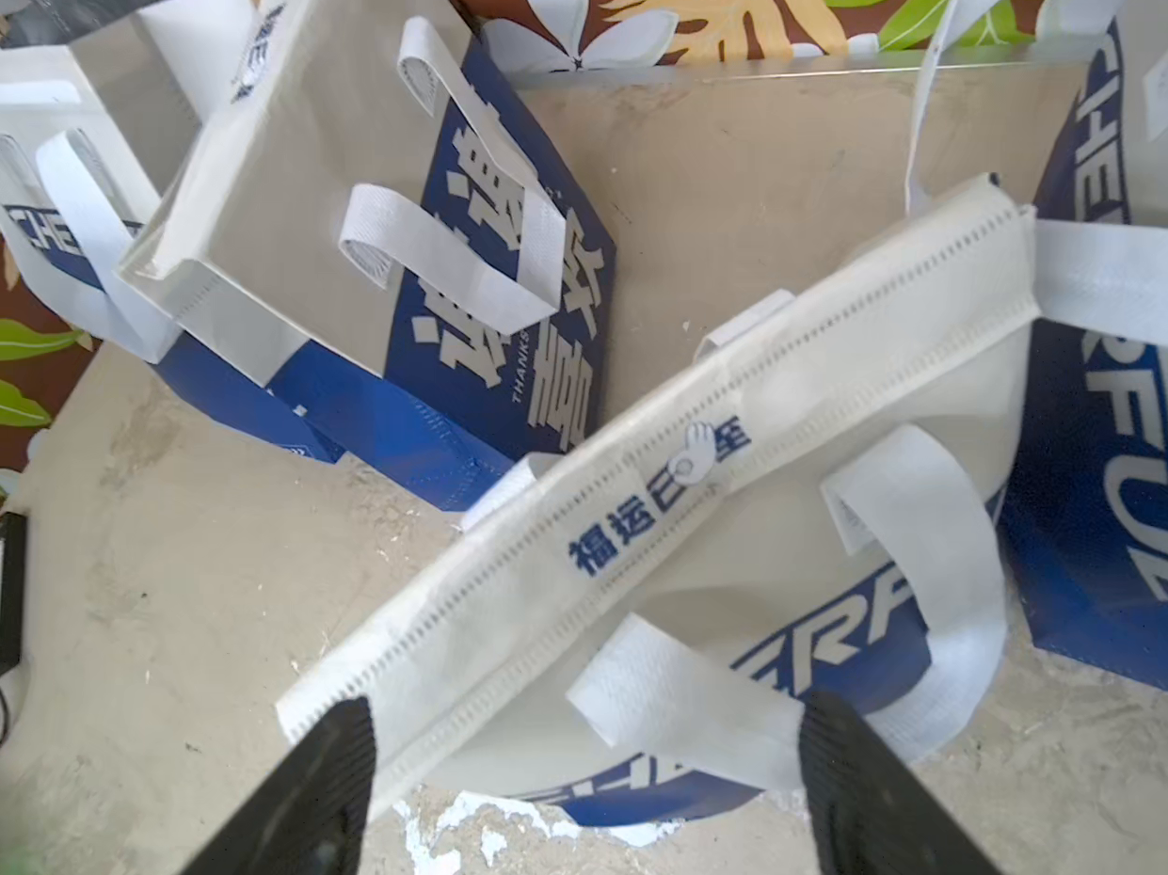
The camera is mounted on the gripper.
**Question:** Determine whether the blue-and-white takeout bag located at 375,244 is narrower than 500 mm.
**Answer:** yes

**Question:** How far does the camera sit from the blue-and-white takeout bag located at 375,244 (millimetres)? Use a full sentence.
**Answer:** The blue-and-white takeout bag located at 375,244 is at a depth of 246 mm.

